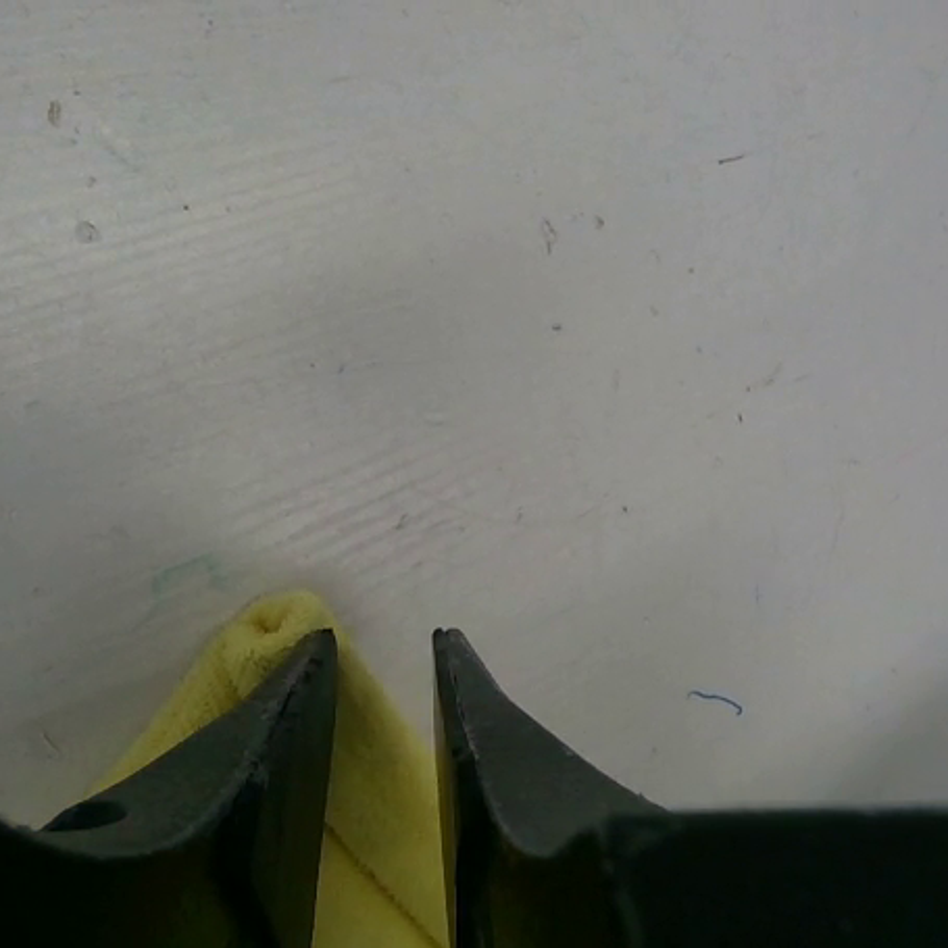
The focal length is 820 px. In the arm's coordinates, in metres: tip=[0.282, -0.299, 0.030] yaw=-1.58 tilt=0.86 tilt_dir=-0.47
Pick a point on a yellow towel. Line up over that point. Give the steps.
Yellow towel: pixel (382, 938)
Where the gripper would land: (343, 617)
Gap right in the picture ≈ 0.008 m
Gap up in the picture ≈ -0.071 m
Picture right, in the arm's axes = (cos(yaw), sin(yaw)) = (cos(-1.58), sin(-1.58)) = (-0.009, -1.000)
Picture up, in the arm's axes = (-sin(yaw), cos(yaw)) = (1.000, -0.009)
Move = gap right * picture right + gap up * picture up = 0.008 * (-0.009, -1.000) + (-0.071) * (1.000, -0.009) = (-0.071, -0.007) m
Target = tip + move = (0.282, -0.299) + (-0.071, -0.007) = (0.211, -0.306) m
Length of the move = sqrt((-0.071)^2 + (-0.007)^2) = 0.071 m
Lined up already (within 0.02 m)? 0.071 >= 0.02, so no
